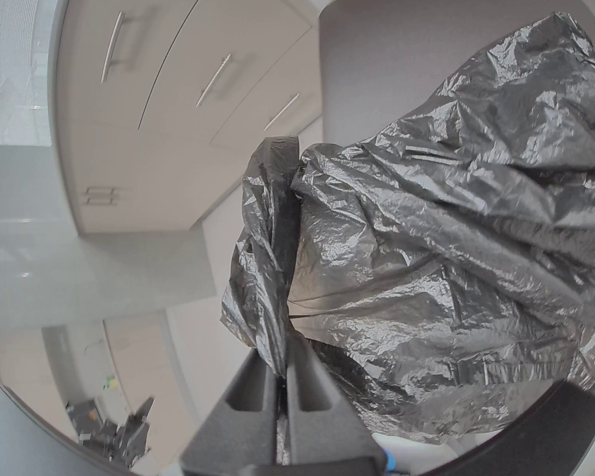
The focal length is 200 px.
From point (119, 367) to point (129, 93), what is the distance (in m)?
2.64

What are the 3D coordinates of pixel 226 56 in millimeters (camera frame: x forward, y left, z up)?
(316, 143, 382)

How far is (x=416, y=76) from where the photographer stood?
0.13 meters

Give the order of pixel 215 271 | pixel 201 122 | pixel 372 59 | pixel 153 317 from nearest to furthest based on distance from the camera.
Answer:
pixel 372 59 → pixel 201 122 → pixel 215 271 → pixel 153 317

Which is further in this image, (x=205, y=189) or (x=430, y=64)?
(x=205, y=189)

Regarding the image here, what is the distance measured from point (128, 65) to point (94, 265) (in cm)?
98.2

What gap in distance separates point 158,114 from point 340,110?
1.555 feet

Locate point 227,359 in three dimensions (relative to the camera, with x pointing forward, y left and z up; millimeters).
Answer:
(1248, 471, -855)

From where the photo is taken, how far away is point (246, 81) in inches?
15.79

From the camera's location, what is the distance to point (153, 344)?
1.87 metres

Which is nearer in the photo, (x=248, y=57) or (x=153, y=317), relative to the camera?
(x=248, y=57)

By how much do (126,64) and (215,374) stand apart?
187.1 centimetres

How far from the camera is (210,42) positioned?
0.895ft

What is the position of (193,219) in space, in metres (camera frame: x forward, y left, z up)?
(1.084, 0.604, 0.105)

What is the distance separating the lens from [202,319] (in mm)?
1427

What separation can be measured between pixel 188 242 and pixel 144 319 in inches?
61.67

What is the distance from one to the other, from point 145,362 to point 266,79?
2.78 m

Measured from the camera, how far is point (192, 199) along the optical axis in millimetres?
877

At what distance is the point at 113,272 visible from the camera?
79.9 cm

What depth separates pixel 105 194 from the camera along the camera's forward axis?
561mm

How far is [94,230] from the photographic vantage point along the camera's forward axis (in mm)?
752

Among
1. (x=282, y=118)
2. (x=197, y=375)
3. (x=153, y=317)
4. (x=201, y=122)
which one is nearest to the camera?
(x=201, y=122)
